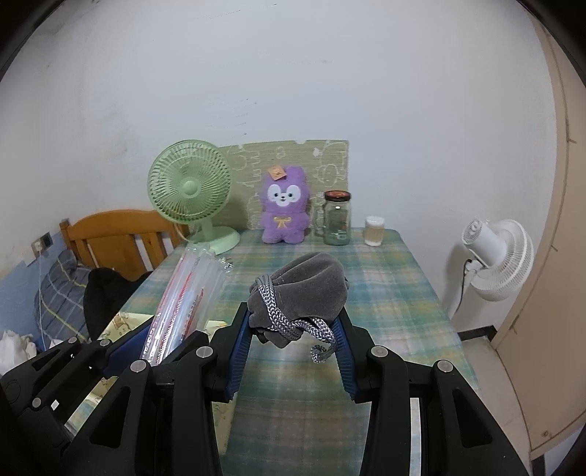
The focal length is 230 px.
- Now find how far the grey velvet drawstring pouch located at 304,294 is from the green fan located at 190,182. Give it in m.
- Straight line: 0.469m.
- Report the point-to-point distance between the purple plush toy located at 284,197 and the small container located at 373,223. Give it in m.
- Roughly 0.254m in a straight line.
- For my depth test, please say which of the small container located at 373,223 and the green fan is the farther object.
- The small container is the more distant one.
